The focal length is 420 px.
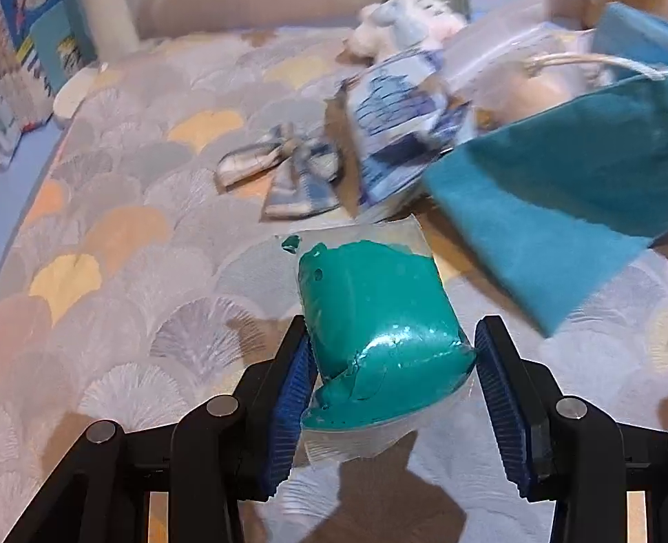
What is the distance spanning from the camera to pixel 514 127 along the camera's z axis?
15.8cm

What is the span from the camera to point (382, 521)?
0.431 ft

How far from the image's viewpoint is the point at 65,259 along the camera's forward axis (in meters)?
0.218

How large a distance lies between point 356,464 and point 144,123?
0.281 meters

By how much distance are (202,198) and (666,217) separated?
25.0 centimetres

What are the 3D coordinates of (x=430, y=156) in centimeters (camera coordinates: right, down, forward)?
(4.4, -5.3, 18.8)

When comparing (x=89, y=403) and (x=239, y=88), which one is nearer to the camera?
(x=89, y=403)

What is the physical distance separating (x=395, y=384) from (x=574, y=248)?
12.0 centimetres

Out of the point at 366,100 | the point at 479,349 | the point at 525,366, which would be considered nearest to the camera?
the point at 525,366

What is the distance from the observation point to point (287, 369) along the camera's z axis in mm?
95

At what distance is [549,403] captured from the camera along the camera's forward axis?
0.074m

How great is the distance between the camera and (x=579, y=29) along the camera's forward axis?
0.361 m

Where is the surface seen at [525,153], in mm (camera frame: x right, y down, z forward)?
(82, -50, 163)

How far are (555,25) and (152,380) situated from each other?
497 mm

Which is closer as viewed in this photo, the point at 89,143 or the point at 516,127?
the point at 516,127

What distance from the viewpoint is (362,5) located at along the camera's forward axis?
39.4 cm

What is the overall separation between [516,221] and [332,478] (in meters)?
0.132

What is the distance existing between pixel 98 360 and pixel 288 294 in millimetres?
100

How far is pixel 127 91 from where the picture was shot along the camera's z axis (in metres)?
0.306

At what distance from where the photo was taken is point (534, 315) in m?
0.164

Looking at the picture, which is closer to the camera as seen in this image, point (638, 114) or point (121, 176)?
point (638, 114)

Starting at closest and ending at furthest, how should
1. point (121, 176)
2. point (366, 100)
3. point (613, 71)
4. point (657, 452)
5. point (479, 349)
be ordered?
point (657, 452) → point (479, 349) → point (613, 71) → point (366, 100) → point (121, 176)

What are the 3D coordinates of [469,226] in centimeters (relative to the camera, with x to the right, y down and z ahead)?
(5.9, -1.9, 17.6)
